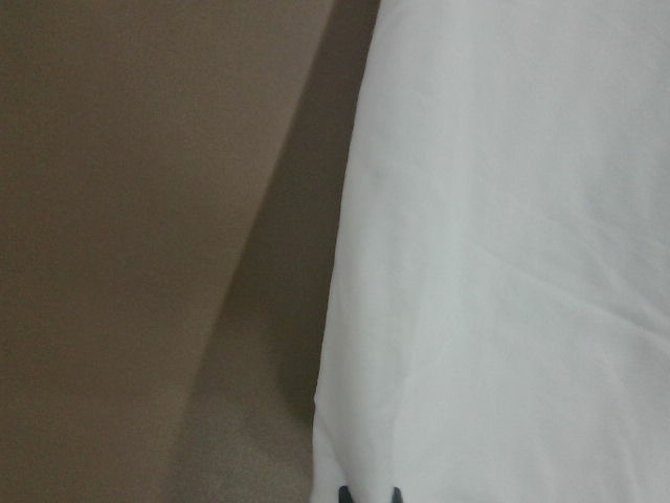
Which one is more distant from the lens: the point at (38, 169) or the point at (516, 180)? Use a full sentence.
Out of the point at (38, 169) and the point at (516, 180), the one further from the camera is the point at (516, 180).
depth from camera for the point at (325, 133)
Measure in centimetres. Use a full sentence.
The distance from the camera to the point at (325, 133) is 18.2 centimetres.
Looking at this photo, what's the depth of the point at (84, 64) (centimetres)? Use a full sentence.
The camera sees the point at (84, 64) at a depth of 15.5 centimetres.
Let me know the depth of the point at (106, 326). Measure in centimetres. Use a full sentence.
The z-distance from the camera to the point at (106, 326) is 16.3 centimetres.
How far does the point at (412, 435) lie from the point of view of this shot (centimetres)? Use a full sentence.
Seen from the camera, the point at (412, 435) lies at a depth of 19.2 centimetres.
